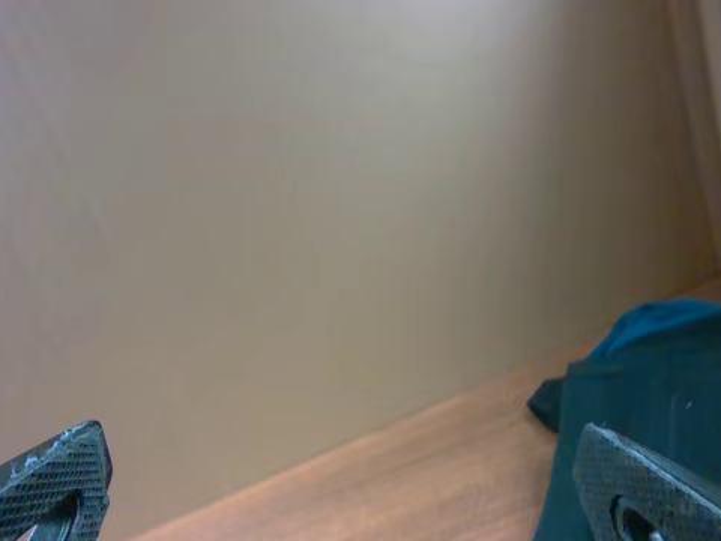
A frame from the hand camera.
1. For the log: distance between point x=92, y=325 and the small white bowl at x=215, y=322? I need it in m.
small white bowl not found
2. Camera-to-beige wall at x=254, y=196 range? I need it in m.
0.581
3. is the camera less than 0.44 m away from point x=319, y=217
True or false?
false
4. What's the camera depth reading for point x=220, y=221? I need it in m.
0.582
